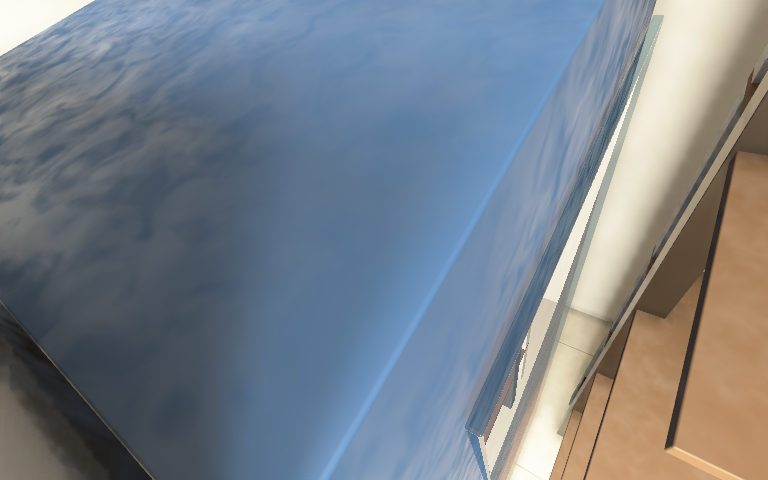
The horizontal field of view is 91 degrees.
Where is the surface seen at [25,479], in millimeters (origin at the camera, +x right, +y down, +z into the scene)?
(-89, 59, 94)

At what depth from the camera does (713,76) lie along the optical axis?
877mm

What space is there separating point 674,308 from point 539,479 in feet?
4.076

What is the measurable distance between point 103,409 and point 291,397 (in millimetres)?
60

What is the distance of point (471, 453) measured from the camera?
301mm

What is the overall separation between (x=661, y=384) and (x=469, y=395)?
0.597 m

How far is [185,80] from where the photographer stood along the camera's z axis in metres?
0.237

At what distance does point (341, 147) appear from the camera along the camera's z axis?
159 mm

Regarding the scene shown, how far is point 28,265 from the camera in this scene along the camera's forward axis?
16.2 cm

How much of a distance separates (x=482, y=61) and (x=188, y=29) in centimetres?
24.3

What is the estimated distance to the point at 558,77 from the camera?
0.154m

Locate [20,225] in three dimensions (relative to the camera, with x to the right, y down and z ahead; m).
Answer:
(-0.175, -0.007, 0.183)

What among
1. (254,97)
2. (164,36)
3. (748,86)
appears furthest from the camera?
(748,86)

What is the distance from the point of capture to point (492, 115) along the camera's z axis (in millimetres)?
148

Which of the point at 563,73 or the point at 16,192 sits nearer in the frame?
the point at 563,73

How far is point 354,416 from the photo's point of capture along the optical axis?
9.4 centimetres

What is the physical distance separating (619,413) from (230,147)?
703 millimetres

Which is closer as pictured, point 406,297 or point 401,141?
point 406,297

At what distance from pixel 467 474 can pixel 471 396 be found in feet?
0.511

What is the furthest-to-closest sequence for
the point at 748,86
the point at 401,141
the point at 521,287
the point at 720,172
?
the point at 748,86, the point at 720,172, the point at 521,287, the point at 401,141

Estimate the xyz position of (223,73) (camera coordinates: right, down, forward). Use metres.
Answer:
(-0.097, -0.101, 0.230)

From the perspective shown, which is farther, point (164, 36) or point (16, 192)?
point (164, 36)

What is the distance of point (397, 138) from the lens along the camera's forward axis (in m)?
0.154
